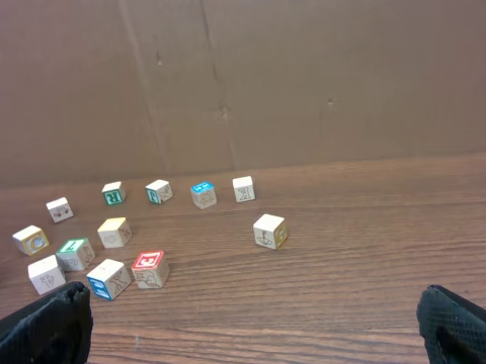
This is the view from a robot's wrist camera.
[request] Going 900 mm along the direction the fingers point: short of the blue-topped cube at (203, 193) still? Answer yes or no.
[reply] No.
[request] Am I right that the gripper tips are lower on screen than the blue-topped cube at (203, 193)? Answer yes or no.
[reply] Yes.
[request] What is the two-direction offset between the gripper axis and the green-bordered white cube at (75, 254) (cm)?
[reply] The alignment correction needed for the green-bordered white cube at (75, 254) in the tool frame is 24.1 cm to the left and 18.8 cm down.
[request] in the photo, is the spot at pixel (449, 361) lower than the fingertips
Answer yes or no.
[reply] Yes.
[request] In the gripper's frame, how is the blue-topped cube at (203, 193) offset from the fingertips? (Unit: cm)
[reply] In the end effector's frame, the offset from the fingertips to the blue-topped cube at (203, 193) is 9.7 cm to the left, 16.4 cm down and 39.3 cm forward.
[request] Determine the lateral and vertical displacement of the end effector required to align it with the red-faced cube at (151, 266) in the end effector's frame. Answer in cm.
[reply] Aligning the claw with the red-faced cube at (151, 266) in the tool frame takes 12.5 cm to the left and 16.8 cm down.
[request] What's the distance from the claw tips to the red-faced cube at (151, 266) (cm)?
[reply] 30.3 cm from the fingertips.
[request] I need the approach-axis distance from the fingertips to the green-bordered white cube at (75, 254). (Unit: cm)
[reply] About 26.7 cm, forward only.
